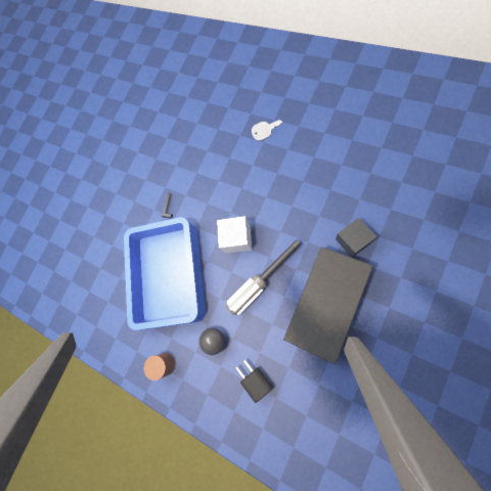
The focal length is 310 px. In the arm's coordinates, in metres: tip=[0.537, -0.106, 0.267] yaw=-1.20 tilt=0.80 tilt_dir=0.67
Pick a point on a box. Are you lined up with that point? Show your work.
Box: pixel (327, 304)
Spot straight below the gripper: (277, 324)
Gap right in the image ≈ 0.059 m
Gap up in the image ≈ 0.025 m
Image right, in the arm's axes = (cos(yaw), sin(yaw)) = (cos(-1.20), sin(-1.20)) = (0.362, -0.932)
Image up, in the arm's axes = (-sin(yaw), cos(yaw)) = (0.932, 0.362)
Move = gap right × image right + gap up × image up = 0.059 × (0.362, -0.932) + 0.025 × (0.932, 0.362) = (0.045, -0.046) m
Target = tip + move = (0.537, -0.106) + (0.045, -0.046) = (0.582, -0.152) m
Distance to move = √(0.045² + (-0.046)²) = 0.064 m
Lined up (within 0.02 m)? 0.064 ≥ 0.02, so no
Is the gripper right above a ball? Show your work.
Ball: pixel (212, 341)
Spot straight below the gripper: (277, 324)
Gap right in the image ≈ -0.076 m
Gap up in the image ≈ -0.020 m
Image right, in the arm's axes = (cos(yaw), sin(yaw)) = (cos(-1.20), sin(-1.20)) = (0.362, -0.932)
Image up, in the arm's axes = (-sin(yaw), cos(yaw)) = (0.932, 0.362)
Move = gap right × image right + gap up × image up = -0.076 × (0.362, -0.932) + (-0.020) × (0.932, 0.362) = (-0.046, 0.064) m
Target = tip + move = (0.537, -0.106) + (-0.046, 0.064) = (0.491, -0.042) m
Distance to move = √((-0.046)² + 0.064²) = 0.079 m
Lined up (within 0.02 m)? 0.079 ≥ 0.02, so no
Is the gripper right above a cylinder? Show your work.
Cylinder: pixel (159, 366)
Spot straight below the gripper: (277, 324)
Gap right in the image ≈ -0.145 m
Gap up in the image ≈ -0.053 m
Image right, in the arm's axes = (cos(yaw), sin(yaw)) = (cos(-1.20), sin(-1.20)) = (0.362, -0.932)
Image up, in the arm's axes = (-sin(yaw), cos(yaw)) = (0.932, 0.362)
Move = gap right × image right + gap up × image up = -0.145 × (0.362, -0.932) + (-0.053) × (0.932, 0.362) = (-0.102, 0.116) m
Target = tip + move = (0.537, -0.106) + (-0.102, 0.116) = (0.435, 0.010) m
Distance to move = √((-0.102)² + 0.116²) = 0.154 m
Lined up (within 0.02 m)? 0.154 ≥ 0.02, so no
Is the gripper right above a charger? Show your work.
Charger: pixel (255, 384)
Spot straight below the gripper: (277, 324)
Gap right in the image ≈ -0.026 m
Gap up in the image ≈ -0.067 m
Image right, in the arm's axes = (cos(yaw), sin(yaw)) = (cos(-1.20), sin(-1.20)) = (0.362, -0.932)
Image up, in the arm's axes = (-sin(yaw), cos(yaw)) = (0.932, 0.362)
Move = gap right × image right + gap up × image up = -0.026 × (0.362, -0.932) + (-0.067) × (0.932, 0.362) = (-0.072, 0.000) m
Target = tip + move = (0.537, -0.106) + (-0.072, 0.000) = (0.465, -0.106) m
Distance to move = √((-0.072)² + 0.000²) = 0.072 m
Lined up (within 0.02 m)? 0.072 ≥ 0.02, so no
